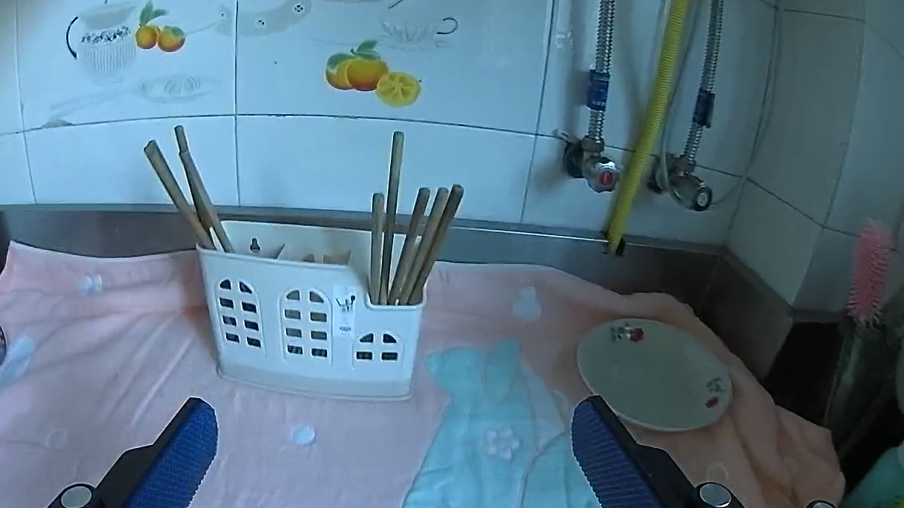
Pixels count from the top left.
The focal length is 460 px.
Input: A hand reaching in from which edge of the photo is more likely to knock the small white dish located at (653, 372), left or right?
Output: right
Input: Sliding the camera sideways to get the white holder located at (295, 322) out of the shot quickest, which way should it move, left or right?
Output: right
